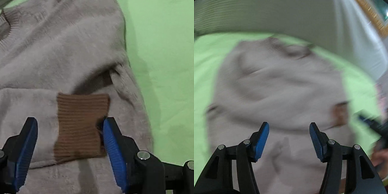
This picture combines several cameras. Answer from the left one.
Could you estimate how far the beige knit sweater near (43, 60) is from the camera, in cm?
About 21.5 cm.
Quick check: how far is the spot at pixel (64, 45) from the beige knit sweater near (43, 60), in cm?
Estimated: 3.4 cm.
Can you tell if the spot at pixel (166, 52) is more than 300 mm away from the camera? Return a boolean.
false
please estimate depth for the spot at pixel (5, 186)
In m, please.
About 0.064 m from the camera.
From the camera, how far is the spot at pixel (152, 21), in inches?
The spot at pixel (152, 21) sits about 7.6 in away.
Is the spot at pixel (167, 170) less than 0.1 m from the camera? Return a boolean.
true
